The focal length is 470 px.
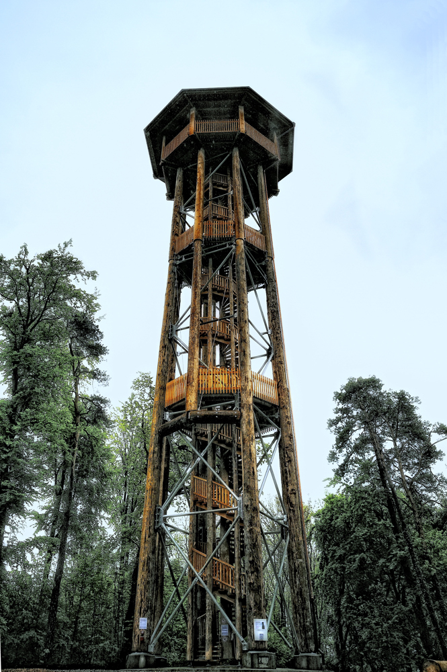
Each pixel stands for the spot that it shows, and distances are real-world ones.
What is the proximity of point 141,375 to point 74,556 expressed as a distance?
7.70 metres

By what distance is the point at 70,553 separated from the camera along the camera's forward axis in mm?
19031

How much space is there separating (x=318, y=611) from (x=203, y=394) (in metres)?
18.8

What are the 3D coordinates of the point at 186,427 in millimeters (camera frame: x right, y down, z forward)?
(-946, 2349, 12156)

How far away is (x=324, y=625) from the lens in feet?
69.6

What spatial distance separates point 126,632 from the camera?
701 inches

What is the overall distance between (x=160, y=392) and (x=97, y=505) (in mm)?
9884

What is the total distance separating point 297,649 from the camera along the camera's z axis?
10.4 meters

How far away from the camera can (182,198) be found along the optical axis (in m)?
16.1

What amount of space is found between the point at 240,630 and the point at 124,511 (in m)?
9.09

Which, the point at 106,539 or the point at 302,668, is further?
the point at 106,539

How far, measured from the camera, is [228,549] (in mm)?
14156

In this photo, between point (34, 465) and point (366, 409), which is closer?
point (34, 465)

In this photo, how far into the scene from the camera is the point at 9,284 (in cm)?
1584

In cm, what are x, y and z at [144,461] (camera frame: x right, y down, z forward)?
(-322, 514, 1945)

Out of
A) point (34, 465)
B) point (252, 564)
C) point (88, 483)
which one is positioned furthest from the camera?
point (88, 483)

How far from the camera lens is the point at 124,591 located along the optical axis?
20.8 meters

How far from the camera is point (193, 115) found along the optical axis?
15.8m

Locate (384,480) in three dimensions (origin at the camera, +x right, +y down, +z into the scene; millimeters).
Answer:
(6540, 5845, 19250)

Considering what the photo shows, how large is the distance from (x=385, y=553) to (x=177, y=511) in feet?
27.7

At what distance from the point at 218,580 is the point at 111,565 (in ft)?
34.8

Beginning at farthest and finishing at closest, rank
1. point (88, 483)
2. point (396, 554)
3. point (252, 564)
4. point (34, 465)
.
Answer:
point (88, 483)
point (396, 554)
point (34, 465)
point (252, 564)

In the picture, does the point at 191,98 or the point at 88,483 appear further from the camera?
the point at 88,483
